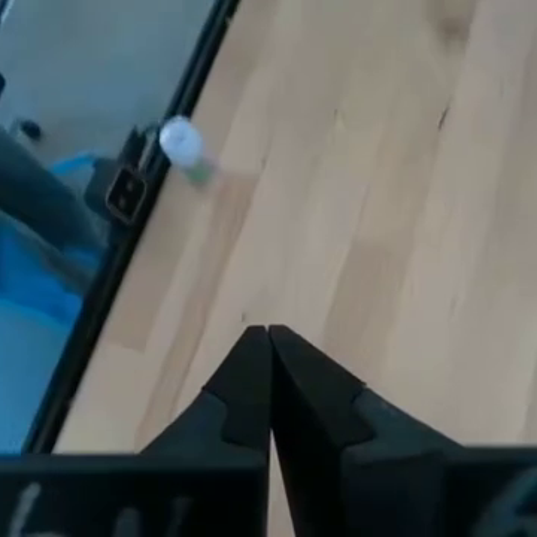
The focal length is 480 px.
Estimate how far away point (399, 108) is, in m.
0.417
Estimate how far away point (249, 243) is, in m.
0.420
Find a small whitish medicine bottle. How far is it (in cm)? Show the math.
Position in the image: (181, 140)
Edge pixels: (167, 120), (207, 180)
Span in pixels = √((207 − 167)² + (180 − 120)²) = 72 px
Real span ≈ 6.5 cm
Distance from the camera = focal length × real span / span in pixels = 480 × 6.5 / 72 = 43.3 cm
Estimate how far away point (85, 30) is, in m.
1.915
